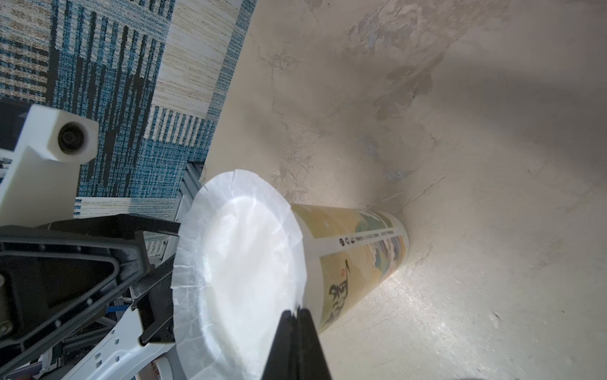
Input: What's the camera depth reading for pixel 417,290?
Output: The camera is 23.8 cm from pixel 417,290.
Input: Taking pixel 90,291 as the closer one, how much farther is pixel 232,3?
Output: Looks like 33.1 cm.
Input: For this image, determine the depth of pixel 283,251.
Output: I'd say 11.2 cm.
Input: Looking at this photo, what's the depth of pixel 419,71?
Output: 24.3 cm from the camera.
